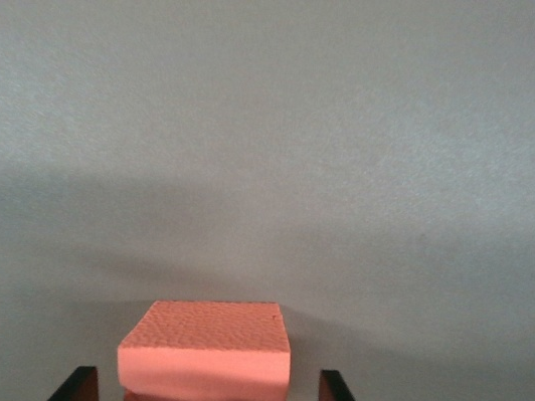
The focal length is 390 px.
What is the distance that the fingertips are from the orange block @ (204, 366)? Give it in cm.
4.1

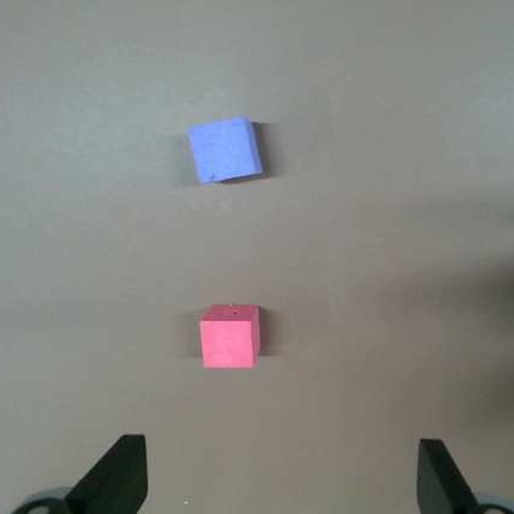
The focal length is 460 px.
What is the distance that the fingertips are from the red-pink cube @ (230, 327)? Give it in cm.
38.1

